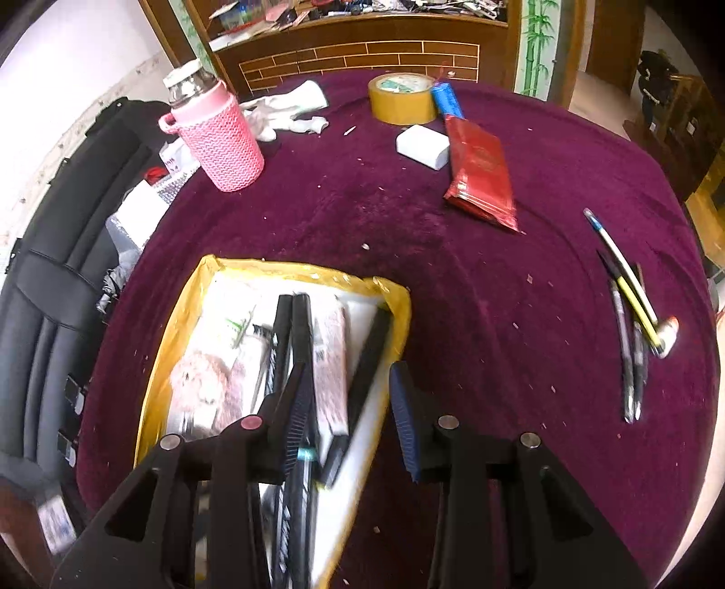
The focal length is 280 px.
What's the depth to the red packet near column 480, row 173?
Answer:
9.3 inches
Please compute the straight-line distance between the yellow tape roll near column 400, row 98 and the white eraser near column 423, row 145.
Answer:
3.9 inches
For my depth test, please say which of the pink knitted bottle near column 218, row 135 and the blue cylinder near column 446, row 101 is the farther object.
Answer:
The blue cylinder
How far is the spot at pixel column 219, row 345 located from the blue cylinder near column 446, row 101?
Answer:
15.4 inches
